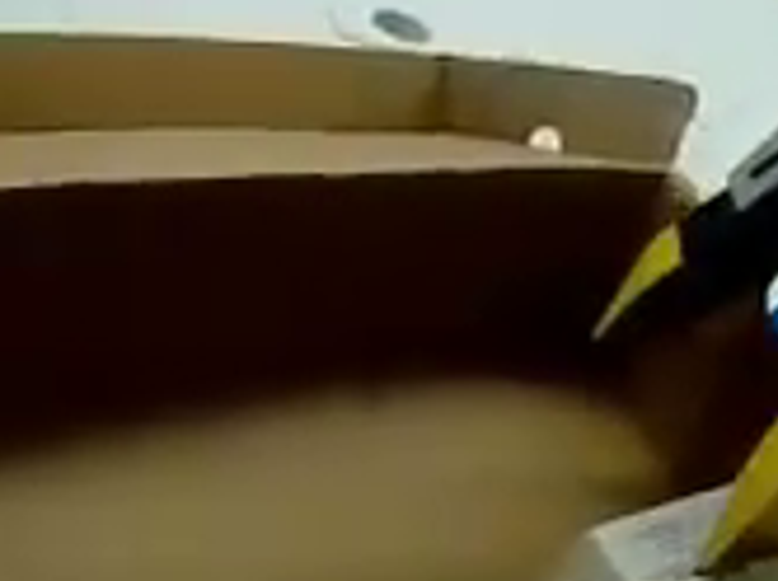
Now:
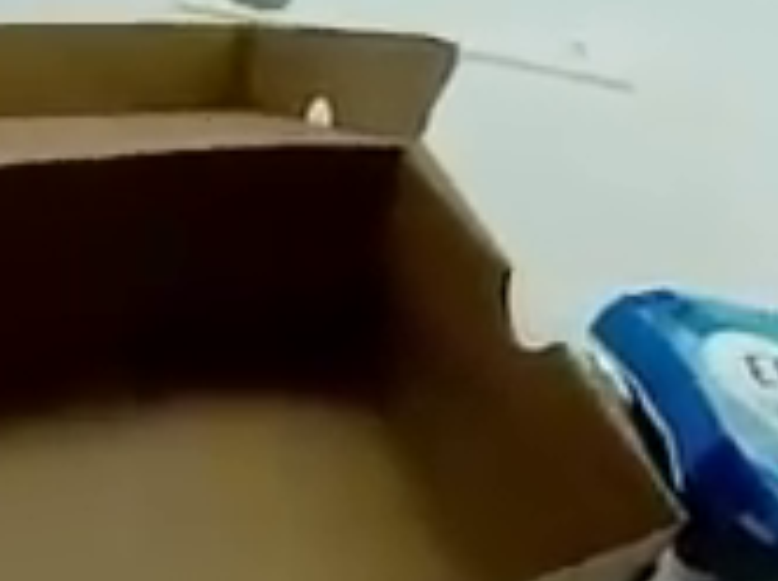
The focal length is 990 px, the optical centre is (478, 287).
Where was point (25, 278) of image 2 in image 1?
[368, 280]
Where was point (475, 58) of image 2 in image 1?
hidden
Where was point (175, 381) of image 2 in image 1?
[456, 375]
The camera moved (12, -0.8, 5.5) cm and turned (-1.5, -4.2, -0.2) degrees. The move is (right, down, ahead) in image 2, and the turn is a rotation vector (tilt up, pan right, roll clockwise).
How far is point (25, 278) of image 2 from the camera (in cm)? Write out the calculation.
In image 1: (368, 280)
Lens distortion: too large to triangulate
Estimated depth ≈ 26.9 cm
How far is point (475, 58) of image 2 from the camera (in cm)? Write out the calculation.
In image 1: hidden, so can't triangulate
Estimated depth ≈ 57.7 cm
